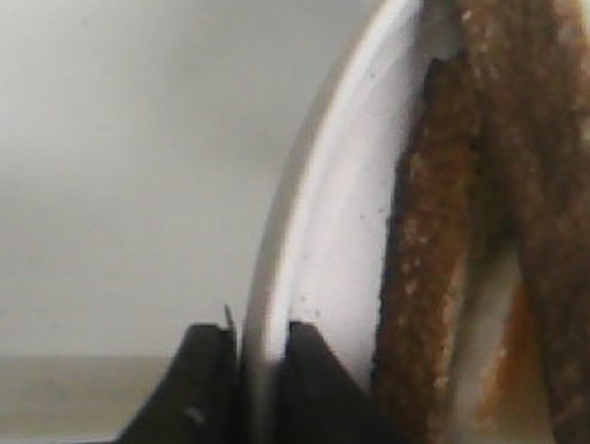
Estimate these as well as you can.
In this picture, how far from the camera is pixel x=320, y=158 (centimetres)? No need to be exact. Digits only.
12
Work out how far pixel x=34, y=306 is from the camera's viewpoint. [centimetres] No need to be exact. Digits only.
22
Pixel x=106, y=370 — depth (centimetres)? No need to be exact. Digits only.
23
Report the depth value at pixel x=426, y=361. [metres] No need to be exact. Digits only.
0.15
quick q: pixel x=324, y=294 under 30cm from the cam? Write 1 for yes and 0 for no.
1
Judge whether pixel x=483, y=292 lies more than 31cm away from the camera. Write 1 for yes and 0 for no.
0
